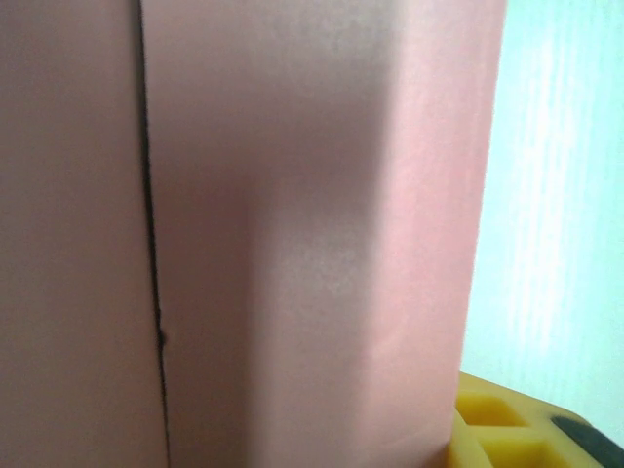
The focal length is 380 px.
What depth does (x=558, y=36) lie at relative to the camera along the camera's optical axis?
0.513 feet

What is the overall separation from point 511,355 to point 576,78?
0.12 meters

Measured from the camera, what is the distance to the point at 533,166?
0.533 ft

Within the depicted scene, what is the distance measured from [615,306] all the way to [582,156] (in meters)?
0.07

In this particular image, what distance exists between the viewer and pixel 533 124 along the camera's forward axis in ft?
0.53

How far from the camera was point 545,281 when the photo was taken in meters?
0.17

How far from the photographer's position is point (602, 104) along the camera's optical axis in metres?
0.16

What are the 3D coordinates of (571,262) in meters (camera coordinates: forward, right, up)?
(0.165, 0.114, -0.012)

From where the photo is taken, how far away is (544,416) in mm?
64

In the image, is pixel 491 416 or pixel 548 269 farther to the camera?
pixel 548 269

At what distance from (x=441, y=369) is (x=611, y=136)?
0.16m

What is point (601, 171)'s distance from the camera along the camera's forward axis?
160mm

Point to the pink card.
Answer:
[292,244]

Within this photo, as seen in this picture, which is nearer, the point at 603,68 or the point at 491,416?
the point at 491,416

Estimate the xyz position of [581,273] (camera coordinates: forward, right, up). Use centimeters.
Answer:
(16.5, 11.9, -1.7)

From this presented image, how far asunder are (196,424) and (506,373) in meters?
0.17

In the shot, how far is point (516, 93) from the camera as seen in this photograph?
0.16 metres
